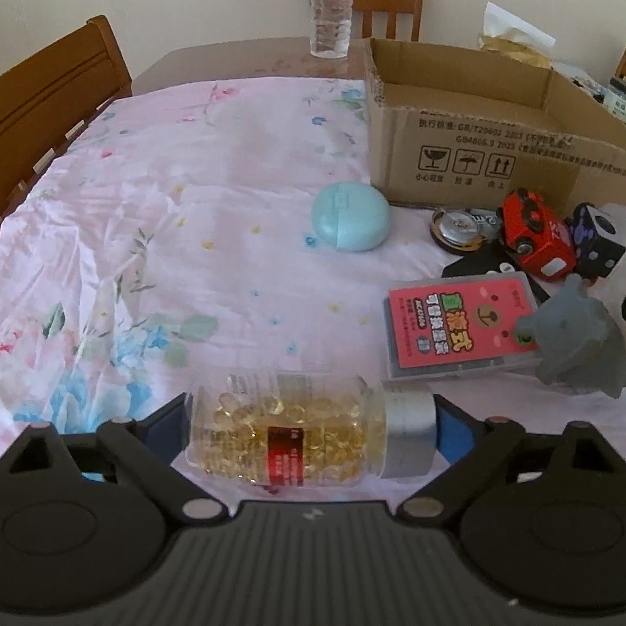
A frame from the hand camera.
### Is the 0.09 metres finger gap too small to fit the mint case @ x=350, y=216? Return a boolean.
false

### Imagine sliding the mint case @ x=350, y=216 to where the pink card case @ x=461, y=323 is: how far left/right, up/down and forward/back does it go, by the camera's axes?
right by 0.052 metres, down by 0.063 metres, back by 0.041 metres

